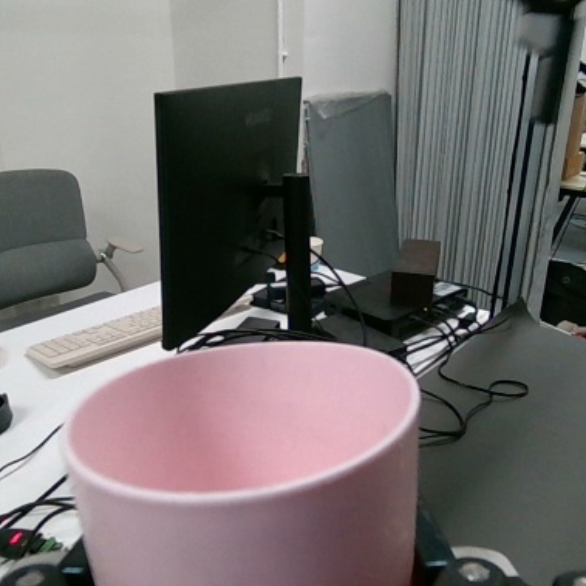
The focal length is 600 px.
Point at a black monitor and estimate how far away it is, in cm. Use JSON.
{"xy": [228, 138], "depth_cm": 81.2}
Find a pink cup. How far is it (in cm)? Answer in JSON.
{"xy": [245, 475], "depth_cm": 15.3}
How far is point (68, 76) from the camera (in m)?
2.198
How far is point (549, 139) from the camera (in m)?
1.135
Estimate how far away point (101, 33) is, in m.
2.248
